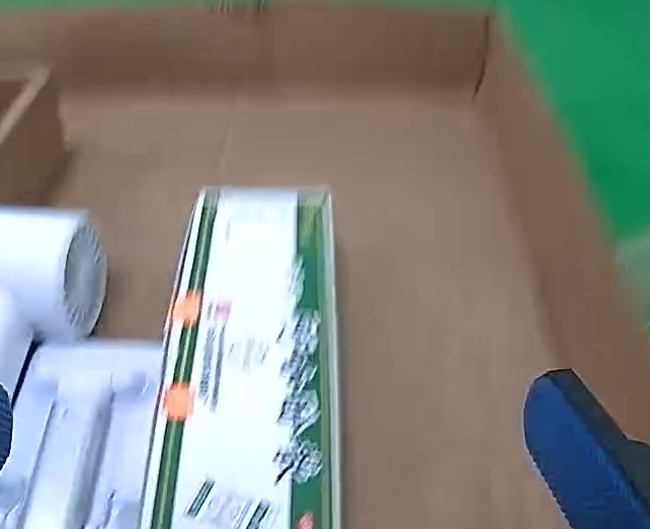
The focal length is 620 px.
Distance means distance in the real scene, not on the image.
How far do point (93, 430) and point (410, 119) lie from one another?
25.1 centimetres

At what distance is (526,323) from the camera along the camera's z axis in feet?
0.838

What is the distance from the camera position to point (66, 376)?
8.50 inches

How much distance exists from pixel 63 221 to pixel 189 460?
110mm

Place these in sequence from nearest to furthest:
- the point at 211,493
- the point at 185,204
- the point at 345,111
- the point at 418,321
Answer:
the point at 211,493 → the point at 418,321 → the point at 185,204 → the point at 345,111

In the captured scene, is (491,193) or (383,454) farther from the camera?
(491,193)

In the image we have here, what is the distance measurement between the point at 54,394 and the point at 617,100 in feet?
1.361

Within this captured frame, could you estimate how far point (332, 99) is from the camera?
37.6 cm

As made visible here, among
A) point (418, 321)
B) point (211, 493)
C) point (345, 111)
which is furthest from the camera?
point (345, 111)

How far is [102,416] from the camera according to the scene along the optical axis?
0.207 meters

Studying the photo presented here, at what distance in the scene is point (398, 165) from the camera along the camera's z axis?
0.331 meters

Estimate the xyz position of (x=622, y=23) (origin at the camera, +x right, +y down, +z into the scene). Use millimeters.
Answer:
(302, -229, 546)

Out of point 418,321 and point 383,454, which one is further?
point 418,321

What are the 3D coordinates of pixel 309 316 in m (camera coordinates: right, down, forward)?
(-0.005, 0.018, 0.218)

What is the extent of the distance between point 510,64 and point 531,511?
0.226 metres

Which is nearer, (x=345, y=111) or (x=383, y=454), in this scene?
(x=383, y=454)

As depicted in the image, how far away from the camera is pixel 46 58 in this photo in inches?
14.09

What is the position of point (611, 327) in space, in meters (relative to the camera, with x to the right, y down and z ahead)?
(0.098, 0.023, 0.200)

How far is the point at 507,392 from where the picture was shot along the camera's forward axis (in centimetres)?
23.1

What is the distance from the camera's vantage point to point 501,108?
1.099 ft

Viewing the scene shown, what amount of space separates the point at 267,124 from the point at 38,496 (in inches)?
9.62

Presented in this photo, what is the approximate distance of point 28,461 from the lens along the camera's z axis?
0.620ft

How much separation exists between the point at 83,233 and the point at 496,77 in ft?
0.793
